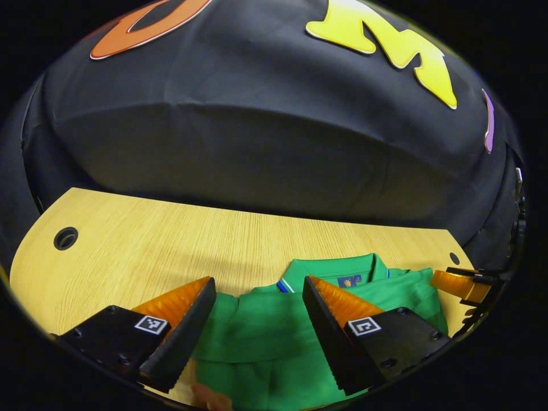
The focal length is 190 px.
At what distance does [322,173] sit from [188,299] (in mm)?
234

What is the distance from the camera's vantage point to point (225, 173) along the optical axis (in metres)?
0.245

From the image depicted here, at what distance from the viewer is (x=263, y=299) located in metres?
0.160

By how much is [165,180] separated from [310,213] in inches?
9.64

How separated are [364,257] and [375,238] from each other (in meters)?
0.078

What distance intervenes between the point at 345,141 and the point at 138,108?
0.936 feet

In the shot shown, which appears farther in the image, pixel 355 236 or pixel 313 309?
pixel 355 236

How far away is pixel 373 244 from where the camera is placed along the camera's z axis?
269mm

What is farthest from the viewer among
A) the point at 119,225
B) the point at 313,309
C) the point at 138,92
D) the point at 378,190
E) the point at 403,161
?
the point at 378,190

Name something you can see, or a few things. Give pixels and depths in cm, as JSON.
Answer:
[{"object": "wooden table", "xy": [156, 245], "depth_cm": 18.9}, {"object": "collar", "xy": [336, 269], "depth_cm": 20.6}, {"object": "green shirt", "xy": [264, 337], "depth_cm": 12.6}]

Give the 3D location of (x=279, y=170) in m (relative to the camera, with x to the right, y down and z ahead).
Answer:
(0.008, -0.055, 0.246)

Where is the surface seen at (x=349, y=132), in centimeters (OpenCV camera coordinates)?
(10.0, -10.8, 20.6)

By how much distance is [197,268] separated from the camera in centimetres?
18.0

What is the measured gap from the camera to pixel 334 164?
0.241m

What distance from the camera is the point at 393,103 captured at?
0.562 ft

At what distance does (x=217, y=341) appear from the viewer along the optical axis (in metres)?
0.113

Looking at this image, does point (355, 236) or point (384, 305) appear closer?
point (384, 305)

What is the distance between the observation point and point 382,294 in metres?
0.175
